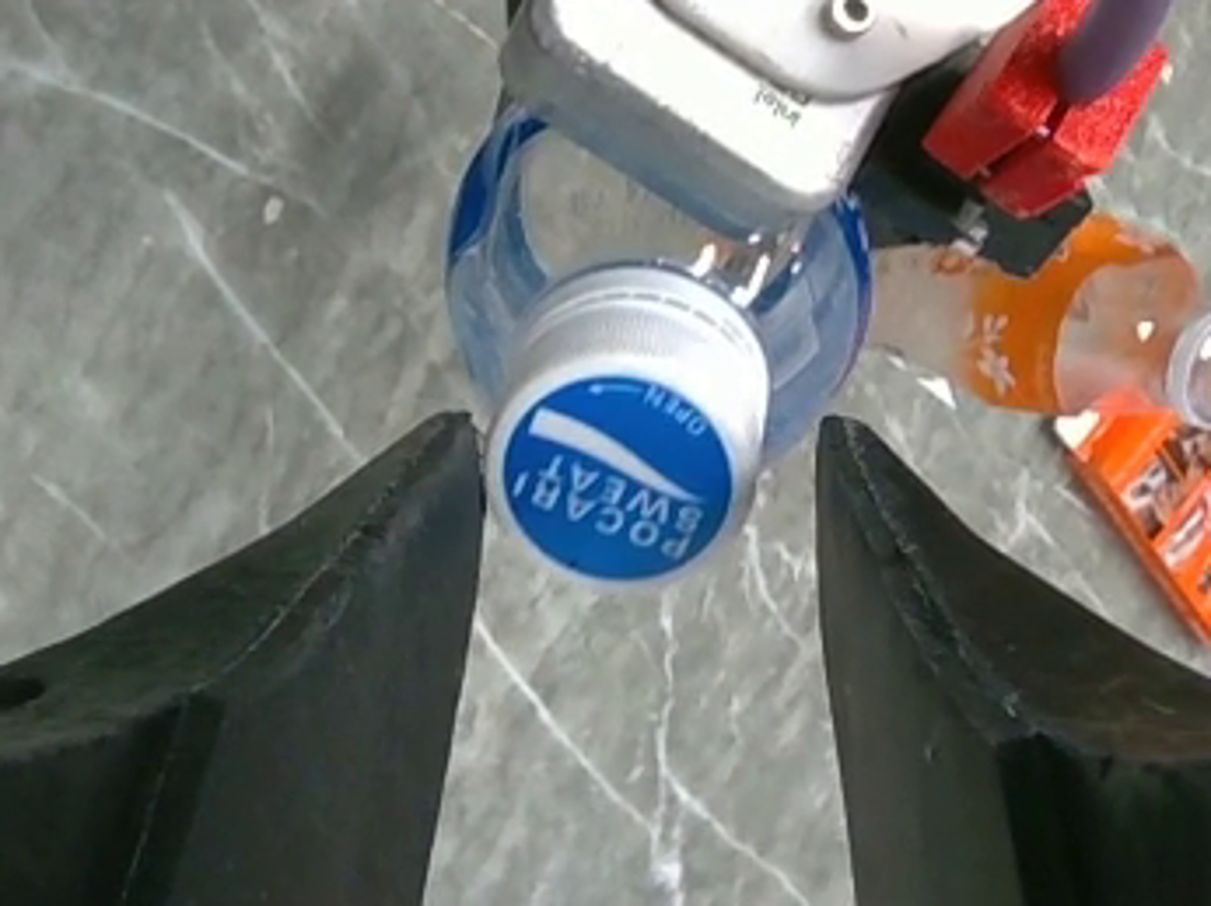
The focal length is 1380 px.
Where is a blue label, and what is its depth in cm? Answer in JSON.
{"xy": [614, 463], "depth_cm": 14.5}
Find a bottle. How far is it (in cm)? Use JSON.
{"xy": [1111, 330], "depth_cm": 35.4}
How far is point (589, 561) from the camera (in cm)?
15.0
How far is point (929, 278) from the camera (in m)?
0.40
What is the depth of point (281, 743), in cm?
8.0
